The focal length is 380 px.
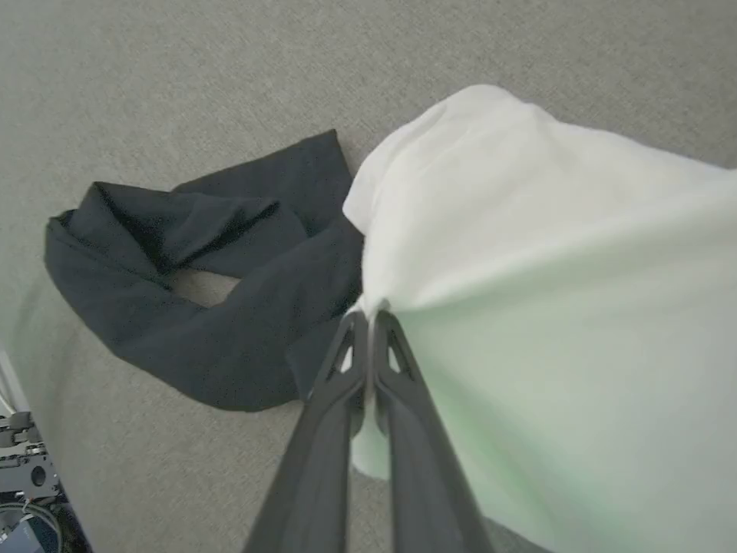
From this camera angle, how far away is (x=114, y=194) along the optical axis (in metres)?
0.199

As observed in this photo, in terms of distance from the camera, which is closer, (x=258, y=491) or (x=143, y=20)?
(x=258, y=491)

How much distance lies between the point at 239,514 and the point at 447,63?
0.244 m

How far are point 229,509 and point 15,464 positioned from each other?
0.155 m

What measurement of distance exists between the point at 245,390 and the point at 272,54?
17.9 cm

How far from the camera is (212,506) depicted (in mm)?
177

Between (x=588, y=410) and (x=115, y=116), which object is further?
(x=115, y=116)

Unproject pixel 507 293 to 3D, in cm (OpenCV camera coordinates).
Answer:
(5.7, 0.7, 15.5)

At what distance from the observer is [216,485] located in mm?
178

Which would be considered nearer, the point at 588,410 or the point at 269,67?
the point at 588,410

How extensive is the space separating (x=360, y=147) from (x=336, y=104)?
0.029 m

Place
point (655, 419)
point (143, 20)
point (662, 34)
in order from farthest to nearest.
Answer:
1. point (143, 20)
2. point (662, 34)
3. point (655, 419)

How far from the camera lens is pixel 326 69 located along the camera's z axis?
202 mm

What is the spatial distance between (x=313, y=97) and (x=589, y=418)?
0.199m

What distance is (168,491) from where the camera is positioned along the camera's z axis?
18.4 cm

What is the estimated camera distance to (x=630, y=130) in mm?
175

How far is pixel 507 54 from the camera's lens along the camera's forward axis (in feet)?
0.626

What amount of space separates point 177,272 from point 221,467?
0.102 metres

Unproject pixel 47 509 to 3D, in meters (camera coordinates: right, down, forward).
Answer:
(-0.188, 0.136, 0.213)

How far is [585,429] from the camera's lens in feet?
0.499

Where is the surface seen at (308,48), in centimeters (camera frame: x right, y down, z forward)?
(-3.3, -12.5, 20.6)

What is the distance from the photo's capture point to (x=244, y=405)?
17.6 centimetres

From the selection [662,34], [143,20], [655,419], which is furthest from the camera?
[143,20]
